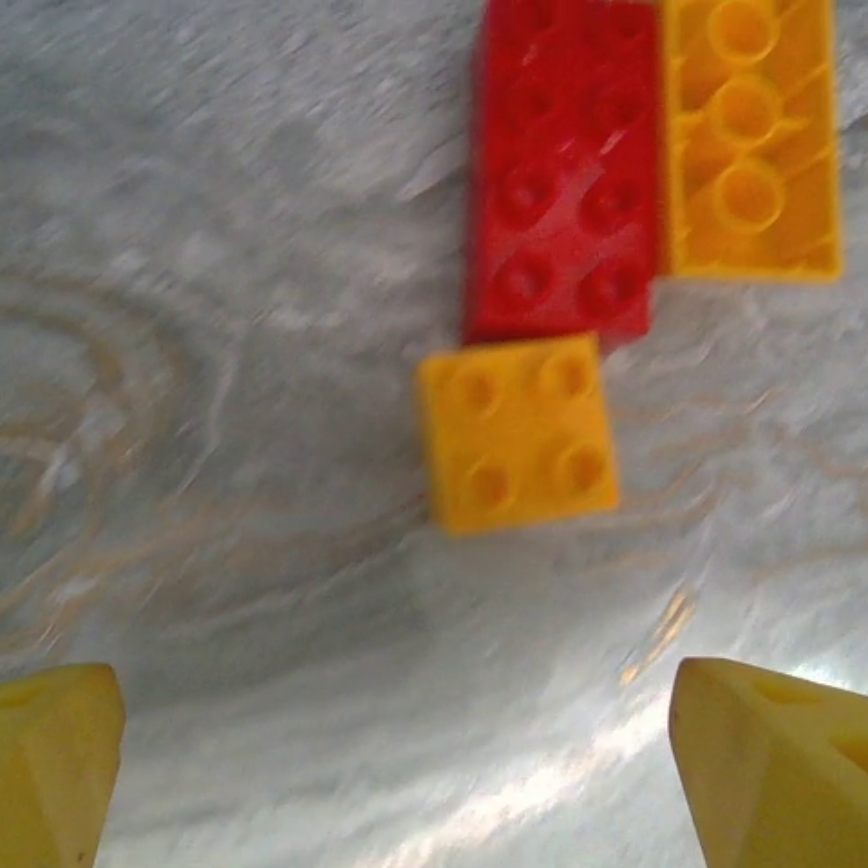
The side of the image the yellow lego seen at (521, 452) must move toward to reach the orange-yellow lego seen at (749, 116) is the right.
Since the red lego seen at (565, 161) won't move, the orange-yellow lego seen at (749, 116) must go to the left in the image to meet it.
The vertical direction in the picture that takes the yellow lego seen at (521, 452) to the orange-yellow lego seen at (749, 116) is up.
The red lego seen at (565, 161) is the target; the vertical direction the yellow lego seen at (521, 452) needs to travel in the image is up.
